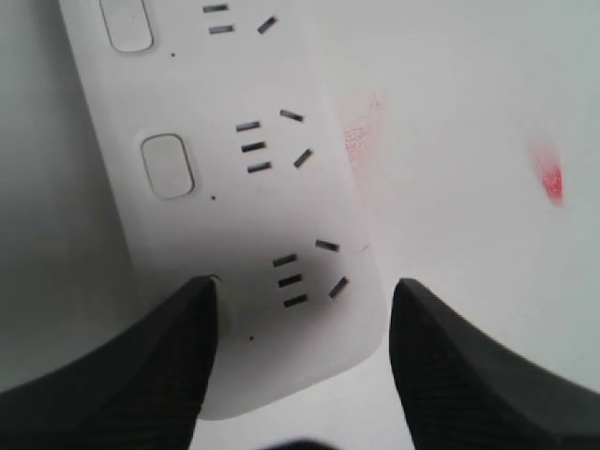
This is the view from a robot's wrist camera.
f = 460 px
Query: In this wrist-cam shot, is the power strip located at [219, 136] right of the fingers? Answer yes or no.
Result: no
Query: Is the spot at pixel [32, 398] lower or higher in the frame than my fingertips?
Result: lower
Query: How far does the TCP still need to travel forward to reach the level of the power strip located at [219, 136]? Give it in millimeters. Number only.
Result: 31
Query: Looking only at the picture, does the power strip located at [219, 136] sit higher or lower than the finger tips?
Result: higher
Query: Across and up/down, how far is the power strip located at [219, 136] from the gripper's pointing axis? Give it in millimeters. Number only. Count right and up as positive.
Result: -24, 46
